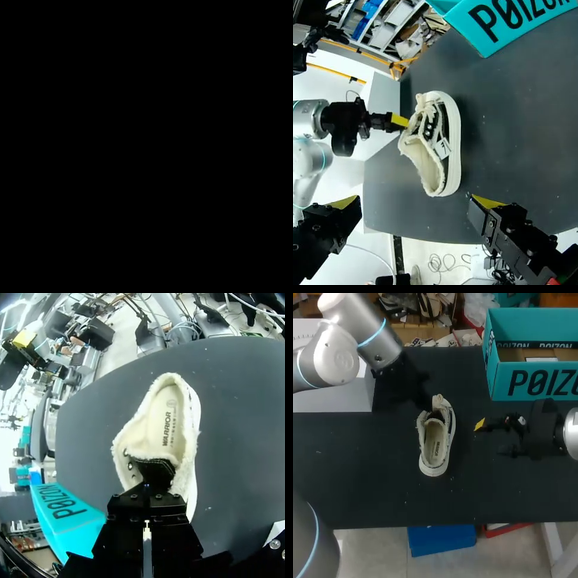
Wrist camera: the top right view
To pick up the shoe at (x=436, y=155), how wide is it across? [inches]

approx. 5.4 in

What's the distance from my viewpoint to the shoe at (x=436, y=155)? [inches]

approx. 11.0 in

